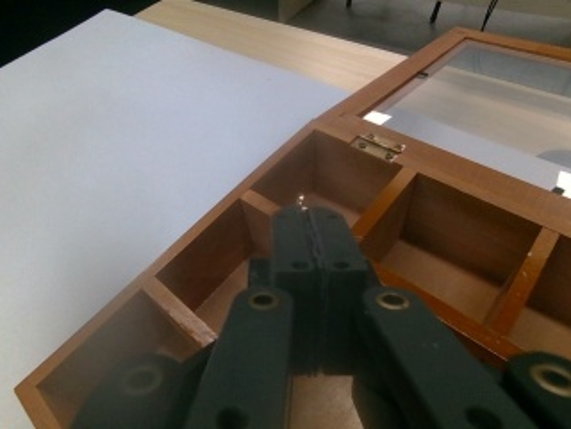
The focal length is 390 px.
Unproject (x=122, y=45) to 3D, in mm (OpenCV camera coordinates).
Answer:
(-184, -190, 427)

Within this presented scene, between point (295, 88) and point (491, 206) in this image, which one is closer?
point (491, 206)

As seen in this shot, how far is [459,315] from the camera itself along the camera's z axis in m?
0.146

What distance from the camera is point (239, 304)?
0.236ft

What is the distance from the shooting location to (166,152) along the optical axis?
0.302m

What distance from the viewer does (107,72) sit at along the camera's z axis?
1.290 feet

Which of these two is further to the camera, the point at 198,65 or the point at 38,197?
the point at 198,65

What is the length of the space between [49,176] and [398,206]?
270 millimetres

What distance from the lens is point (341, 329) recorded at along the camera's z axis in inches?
3.23

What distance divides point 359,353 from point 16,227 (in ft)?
0.933

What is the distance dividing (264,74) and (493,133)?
0.639 feet

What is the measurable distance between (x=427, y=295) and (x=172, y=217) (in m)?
0.173

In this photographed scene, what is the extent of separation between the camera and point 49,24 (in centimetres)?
71.6

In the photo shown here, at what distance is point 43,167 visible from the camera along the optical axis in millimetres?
309

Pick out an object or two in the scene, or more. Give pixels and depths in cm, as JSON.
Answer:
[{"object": "hinge", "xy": [377, 143], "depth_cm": 20.9}]

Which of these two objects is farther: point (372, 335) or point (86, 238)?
point (86, 238)

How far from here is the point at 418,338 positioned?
0.204 ft

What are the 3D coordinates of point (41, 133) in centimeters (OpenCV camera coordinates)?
(-22.1, -7.4, 34.0)
